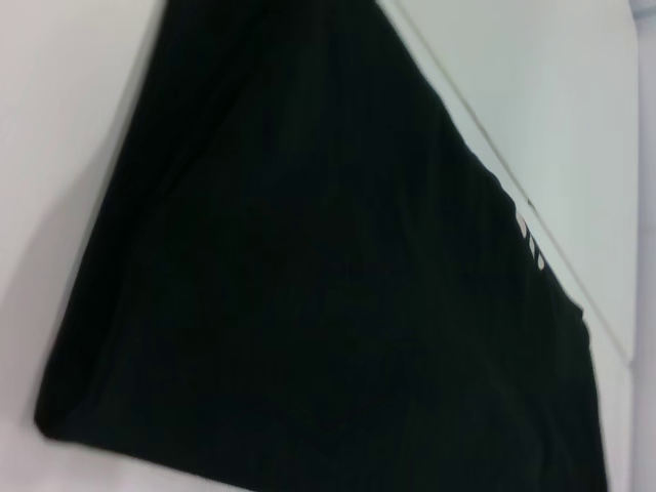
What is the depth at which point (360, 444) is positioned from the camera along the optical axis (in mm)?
277

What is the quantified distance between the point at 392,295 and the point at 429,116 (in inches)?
4.14

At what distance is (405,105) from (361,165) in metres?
0.057

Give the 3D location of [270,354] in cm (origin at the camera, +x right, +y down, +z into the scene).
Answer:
(-1.9, 3.9, 23.0)

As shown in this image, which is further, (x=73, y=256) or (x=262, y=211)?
(x=262, y=211)

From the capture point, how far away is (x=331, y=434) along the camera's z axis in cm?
25.9

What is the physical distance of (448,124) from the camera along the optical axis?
357mm

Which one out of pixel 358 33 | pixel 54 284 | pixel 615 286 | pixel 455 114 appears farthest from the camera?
pixel 615 286

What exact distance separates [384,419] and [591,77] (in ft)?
2.000

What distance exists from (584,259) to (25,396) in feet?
2.048

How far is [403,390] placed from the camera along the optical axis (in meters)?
0.308

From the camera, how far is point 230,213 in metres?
0.213

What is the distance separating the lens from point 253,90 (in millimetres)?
224

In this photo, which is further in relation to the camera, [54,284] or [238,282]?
[238,282]

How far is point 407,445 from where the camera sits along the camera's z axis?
312mm

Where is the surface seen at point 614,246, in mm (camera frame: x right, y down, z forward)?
(369, -4, 794)

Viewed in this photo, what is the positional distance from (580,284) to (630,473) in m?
0.326

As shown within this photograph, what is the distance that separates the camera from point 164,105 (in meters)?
0.206

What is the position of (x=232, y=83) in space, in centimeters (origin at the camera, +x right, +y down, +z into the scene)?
(-3.1, -5.8, 22.0)

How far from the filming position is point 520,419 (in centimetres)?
43.9

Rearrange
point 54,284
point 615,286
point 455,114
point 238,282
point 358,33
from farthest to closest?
point 615,286 → point 455,114 → point 358,33 → point 238,282 → point 54,284

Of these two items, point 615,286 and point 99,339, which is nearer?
point 99,339

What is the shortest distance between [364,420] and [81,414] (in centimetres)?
14.0
